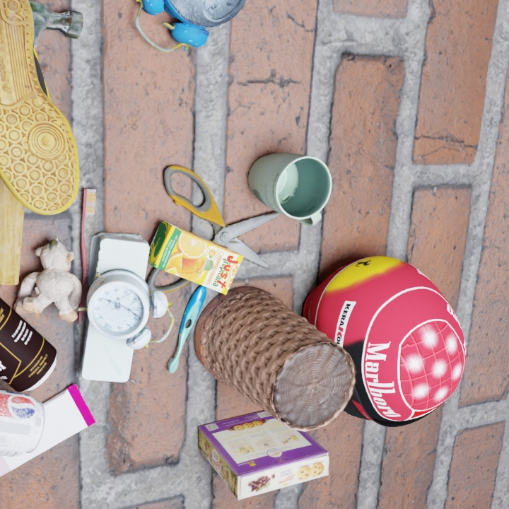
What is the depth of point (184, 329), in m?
0.923
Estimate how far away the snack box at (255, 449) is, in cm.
95.3
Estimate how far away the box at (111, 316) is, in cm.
85.9
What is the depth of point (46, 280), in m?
0.777
